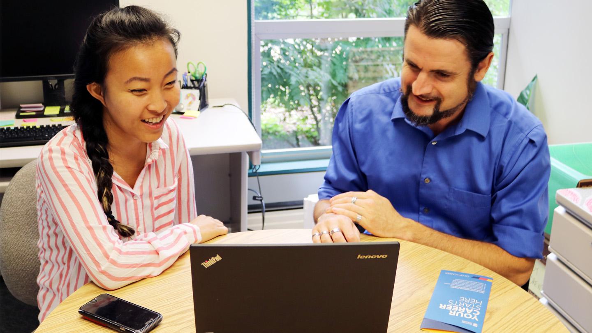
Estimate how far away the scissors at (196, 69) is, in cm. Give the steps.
Edges: (186, 69), (207, 69)
True span parallel to the image plane ≈ 9.2 cm
Span in pixels = 207 - 186 = 21 px
Focal length ≈ 550 px
Distance from the camera = focal length * true span / span in pixels = 550 * 9.2 / 21 = 241.0 cm
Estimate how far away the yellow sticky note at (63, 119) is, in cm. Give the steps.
Edges: (49, 120), (73, 118)
True span parallel to the image plane ≈ 9.7 cm
Span in pixels = sqrt((73 - 49)^2 + (120 - 118)^2) = 24 px
Distance from the camera = focal length * true span / span in pixels = 550 * 9.7 / 24 = 222.3 cm
